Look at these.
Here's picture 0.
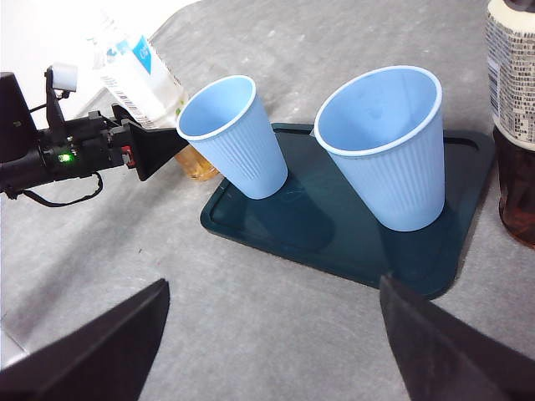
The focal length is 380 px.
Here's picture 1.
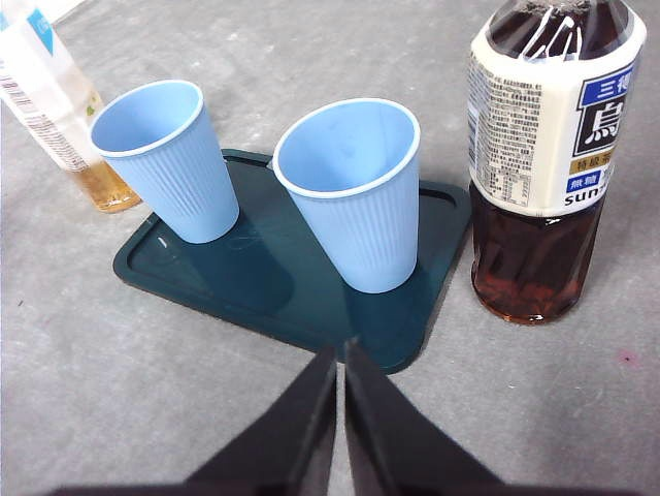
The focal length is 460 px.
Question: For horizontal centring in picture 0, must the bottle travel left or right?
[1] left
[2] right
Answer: 1

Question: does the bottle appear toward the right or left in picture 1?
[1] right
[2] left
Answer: 1

